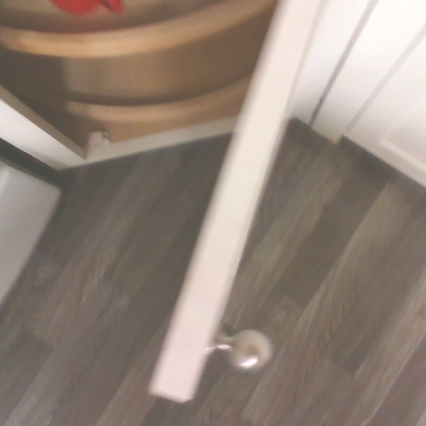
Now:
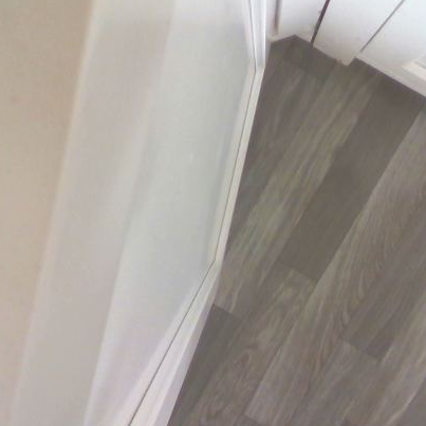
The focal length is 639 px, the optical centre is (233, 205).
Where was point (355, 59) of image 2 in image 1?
[342, 137]
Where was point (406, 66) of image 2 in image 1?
[380, 141]
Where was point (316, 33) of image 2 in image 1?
[315, 116]
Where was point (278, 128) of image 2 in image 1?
[281, 185]
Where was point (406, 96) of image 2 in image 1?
[379, 168]
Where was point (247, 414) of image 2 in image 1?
[243, 416]
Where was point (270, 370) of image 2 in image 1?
[264, 379]
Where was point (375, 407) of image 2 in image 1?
[348, 415]
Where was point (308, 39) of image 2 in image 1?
[306, 121]
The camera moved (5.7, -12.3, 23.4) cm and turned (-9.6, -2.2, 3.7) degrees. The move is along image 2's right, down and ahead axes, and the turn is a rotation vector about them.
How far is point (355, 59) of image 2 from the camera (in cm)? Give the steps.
In image 1: (342, 137)
Lens distortion: small
Corrected for the turn = (342, 137) rotated by (9.6, 2.2, -3.7) degrees = (363, 17)
Shift in y = 17 - 59 = -42 px
Pixels from centre = 17 - 205 = -188 px
Depth = (focal length * move down - pixels from centre * move ahead) / shift = (639 * (-12.3) - (-188) * 23.4) / (-42) = (-7859.7 - (-4399.2)) / (-42) = -3460.5 / (-42) = 82.4 cm
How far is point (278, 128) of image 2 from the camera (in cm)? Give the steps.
In image 1: (281, 185)
Lens distortion: small
Corrected for the turn = (281, 185) rotated by (9.6, 2.2, -3.7) degrees = (302, 72)
Shift in y = 72 - 128 = -56 px
Pixels from centre = 72 - 205 = -133 px
Depth = (focal length * move down - pixels from centre * move ahead) / shift = (639 * (-12.3) - (-133) * 23.4) / (-56) = (-7859.7 - (-3112.2)) / (-56) = -4747.5 / (-56) = 84.8 cm
